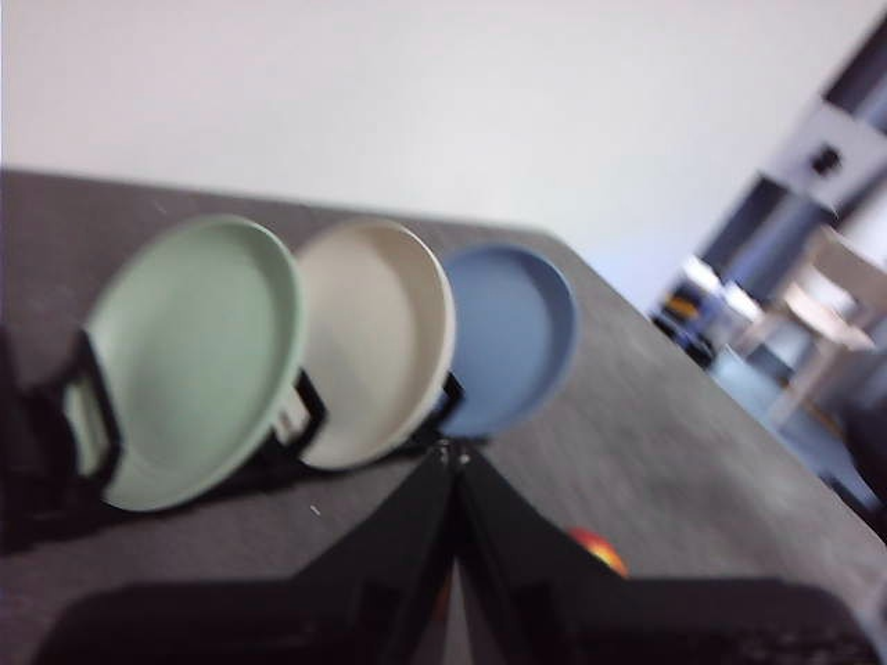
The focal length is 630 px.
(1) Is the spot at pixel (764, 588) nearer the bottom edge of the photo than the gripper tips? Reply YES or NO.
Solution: YES.
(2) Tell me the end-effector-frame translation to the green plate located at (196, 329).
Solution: 17.9 cm to the left; 8.0 cm down; 29.8 cm forward.
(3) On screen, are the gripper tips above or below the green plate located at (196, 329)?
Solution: Below.
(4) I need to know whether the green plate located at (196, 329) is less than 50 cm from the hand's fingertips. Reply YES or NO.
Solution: YES.
